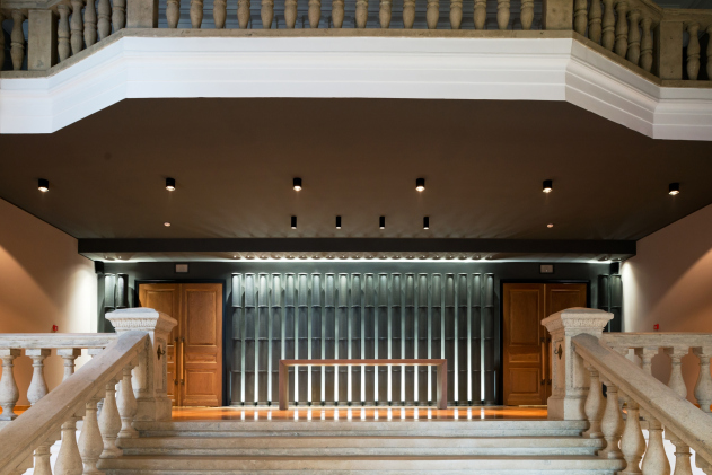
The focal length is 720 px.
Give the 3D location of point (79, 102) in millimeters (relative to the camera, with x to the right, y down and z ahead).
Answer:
(-2133, -1045, 5550)

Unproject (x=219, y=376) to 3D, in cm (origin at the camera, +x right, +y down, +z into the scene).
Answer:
(-232, 236, 1221)

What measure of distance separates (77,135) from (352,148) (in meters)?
2.33

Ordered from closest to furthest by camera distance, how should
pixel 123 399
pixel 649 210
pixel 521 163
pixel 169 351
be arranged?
pixel 123 399 < pixel 521 163 < pixel 649 210 < pixel 169 351

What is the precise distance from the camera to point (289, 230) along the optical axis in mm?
10409

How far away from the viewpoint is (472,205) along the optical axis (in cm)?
878

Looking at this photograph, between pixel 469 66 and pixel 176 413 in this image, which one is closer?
pixel 469 66

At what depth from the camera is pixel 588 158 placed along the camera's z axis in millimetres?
6707

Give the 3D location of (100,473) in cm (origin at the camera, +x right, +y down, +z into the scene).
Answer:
(-159, 147, 447)

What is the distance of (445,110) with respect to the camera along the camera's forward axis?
5.47 m

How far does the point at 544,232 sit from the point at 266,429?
649cm

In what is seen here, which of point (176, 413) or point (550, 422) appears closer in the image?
point (550, 422)

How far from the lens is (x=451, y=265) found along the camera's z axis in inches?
487

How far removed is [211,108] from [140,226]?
5.13 m

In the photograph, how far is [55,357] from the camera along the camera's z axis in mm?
10015

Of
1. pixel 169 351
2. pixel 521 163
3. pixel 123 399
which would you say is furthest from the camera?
pixel 169 351

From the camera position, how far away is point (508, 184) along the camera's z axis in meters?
7.71

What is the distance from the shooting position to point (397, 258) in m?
11.9

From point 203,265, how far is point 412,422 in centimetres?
766

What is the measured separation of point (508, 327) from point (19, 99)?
882 centimetres

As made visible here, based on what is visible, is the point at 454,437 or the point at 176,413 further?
the point at 176,413

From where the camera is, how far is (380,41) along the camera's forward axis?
529cm

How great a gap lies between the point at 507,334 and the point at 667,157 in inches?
240
